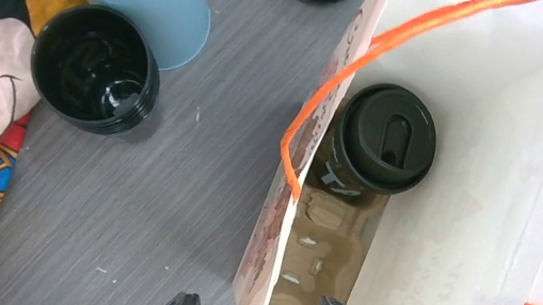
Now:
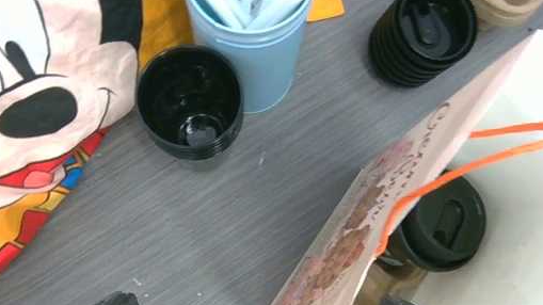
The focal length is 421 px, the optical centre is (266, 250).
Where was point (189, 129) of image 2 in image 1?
[112, 100]
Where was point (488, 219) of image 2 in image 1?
[436, 126]
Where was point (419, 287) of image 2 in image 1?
[384, 212]
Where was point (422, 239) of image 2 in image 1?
[371, 164]
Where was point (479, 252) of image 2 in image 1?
[434, 162]
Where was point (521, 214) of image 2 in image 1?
[468, 115]
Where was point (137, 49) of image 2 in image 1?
[28, 24]
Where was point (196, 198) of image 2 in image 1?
[140, 171]
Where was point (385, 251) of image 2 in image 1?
[339, 183]
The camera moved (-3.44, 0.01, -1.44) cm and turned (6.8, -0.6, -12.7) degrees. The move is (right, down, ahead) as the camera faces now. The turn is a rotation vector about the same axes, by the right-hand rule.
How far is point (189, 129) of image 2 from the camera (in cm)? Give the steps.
Match in image 1: (112, 100)
Lens distortion: small
Without the rotation = (112, 100) rotated by (-6.8, 0.6, 12.7) degrees = (152, 126)
Disparity in x = 152 − 189 = -37 px
Pixels from centre = 152 − 266 = -114 px
Depth = (focal length × move right − pixels from centre × move ahead) / disparity = (421 × (-3.44) − (-114) × (-1.44)) / (-37) = (-1448.24 − 164.16) / (-37) = -1612.4 / (-37) = 43.6 cm
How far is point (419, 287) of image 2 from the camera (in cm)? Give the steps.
Match in image 1: (384, 212)
Lens distortion: small
Without the rotation = (384, 212) rotated by (-6.8, 0.6, 12.7) degrees = (389, 289)
Disparity in x = 389 − 419 = -30 px
Pixels from centre = 389 − 266 = 123 px
Depth = (focal length × move right − pixels from centre × move ahead) / disparity = (421 × (-3.44) − 123 × (-1.44)) / (-30) = (-1448.24 − (-177.12)) / (-30) = -1271.12 / (-30) = 42.4 cm
